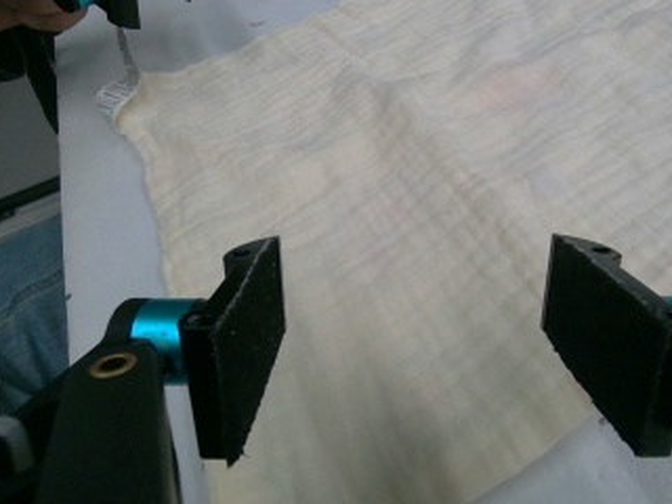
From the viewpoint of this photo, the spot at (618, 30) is 223 millimetres away.
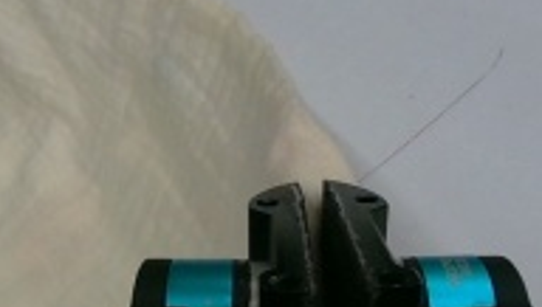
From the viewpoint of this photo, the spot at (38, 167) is 246 millimetres away.
